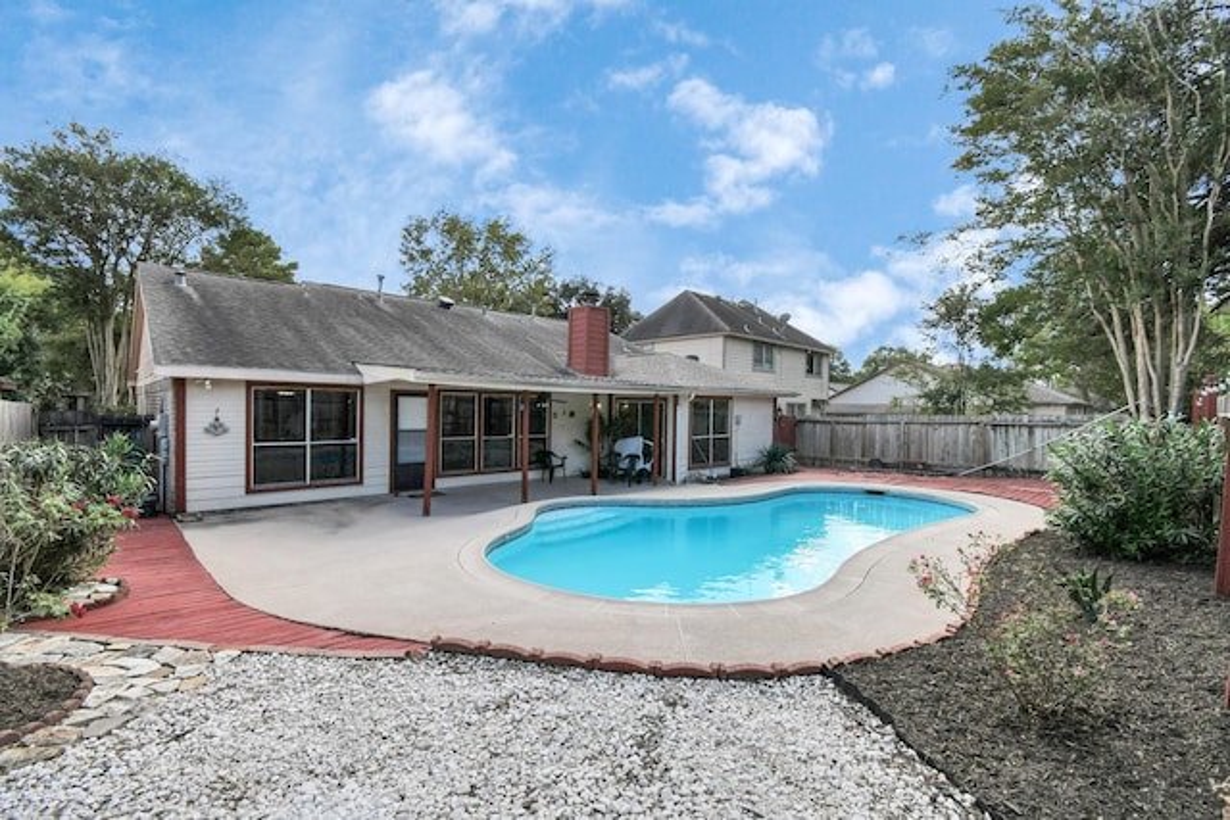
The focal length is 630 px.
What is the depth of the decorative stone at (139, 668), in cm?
420.7
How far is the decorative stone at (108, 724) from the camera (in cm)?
343.6
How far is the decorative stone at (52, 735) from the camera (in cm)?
330.9
